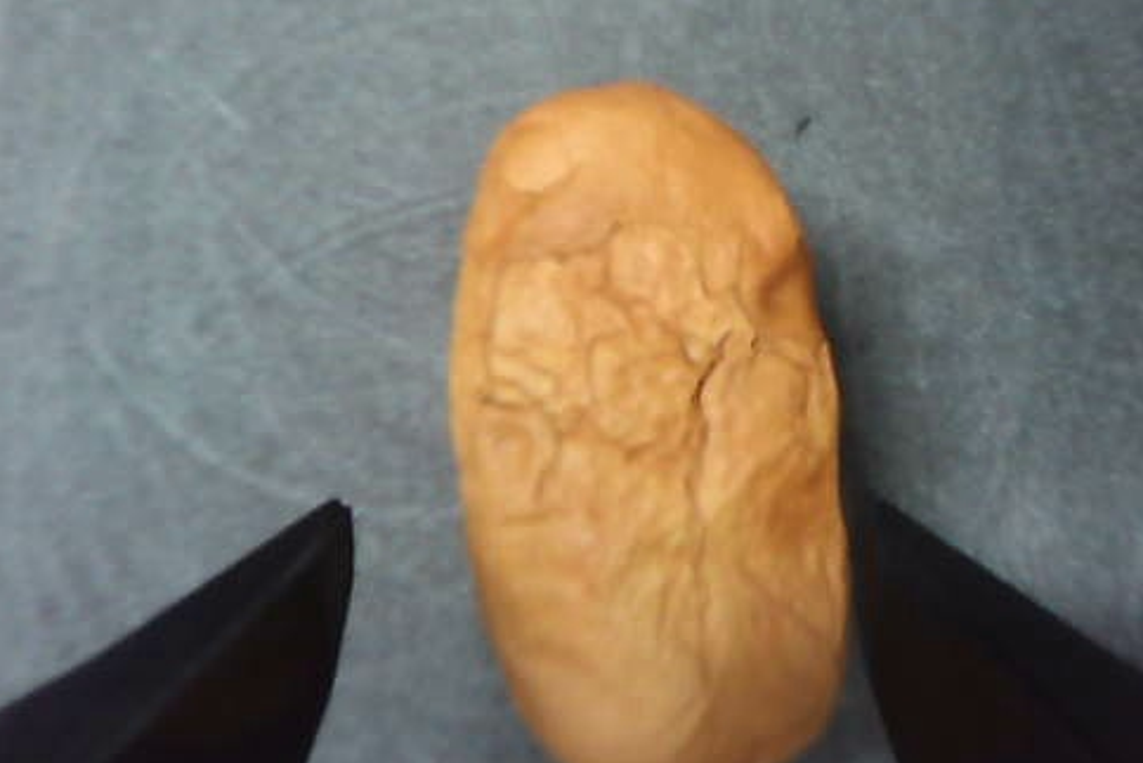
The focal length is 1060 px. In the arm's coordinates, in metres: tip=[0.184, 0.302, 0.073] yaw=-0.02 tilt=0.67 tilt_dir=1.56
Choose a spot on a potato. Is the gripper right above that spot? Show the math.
Potato: at (655, 450)
Spot straight below the gripper: (608, 533)
Gap right in the image ≈ 0.006 m
Gap up in the image ≈ 0.009 m
Image right, in the arm's axes = (cos(yaw), sin(yaw)) = (cos(-0.02), sin(-0.02)) = (1.000, -0.020)
Image up, in the arm's axes = (-sin(yaw), cos(yaw)) = (0.020, 1.000)
Move = gap right × image right + gap up × image up = 0.006 × (1.000, -0.020) + 0.009 × (0.020, 1.000) = (0.006, 0.009) m
Goal = tip + move = (0.184, 0.302) + (0.006, 0.009) = (0.190, 0.311) m
Distance to move = √(0.006² + 0.009²) = 0.011 m
Lined up (within 0.02 m)? 0.011 < 0.02, so yes
